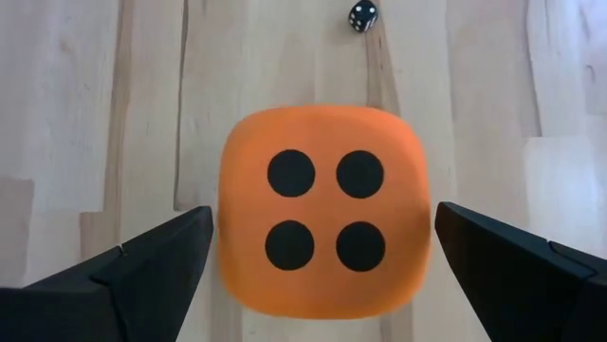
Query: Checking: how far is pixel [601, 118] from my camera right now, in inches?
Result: 7.8 in
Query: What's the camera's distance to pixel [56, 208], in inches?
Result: 7.4 in
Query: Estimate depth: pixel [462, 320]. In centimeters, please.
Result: 18.1 cm
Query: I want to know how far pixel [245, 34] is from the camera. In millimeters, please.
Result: 203 mm
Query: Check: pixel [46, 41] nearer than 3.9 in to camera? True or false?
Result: false
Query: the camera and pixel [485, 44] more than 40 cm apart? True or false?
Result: false
